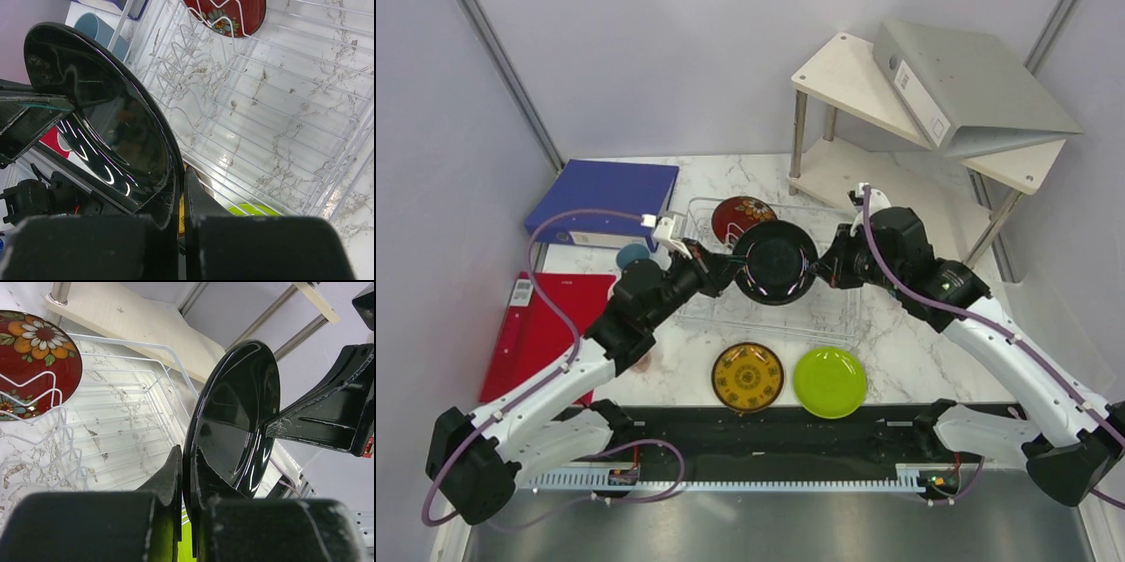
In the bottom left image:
| the plate at [234, 416] camera range | 7.7 in |
| farther item, pixel [13, 489] vs pixel [194, 462] | pixel [13, 489] |
| depth of pixel [268, 392] | 8.5 in |
| pixel [234, 440] compared to pixel [77, 295], nearer | pixel [234, 440] |
| distance pixel [194, 462] to the plate at [234, 416] | 3.7 in |
| pixel [69, 371] / pixel [17, 436] distance | 4.6 in |
| depth of pixel [17, 436] | 12.6 in |
| 3D dist pixel [234, 440] to pixel [13, 489] | 11.5 in |
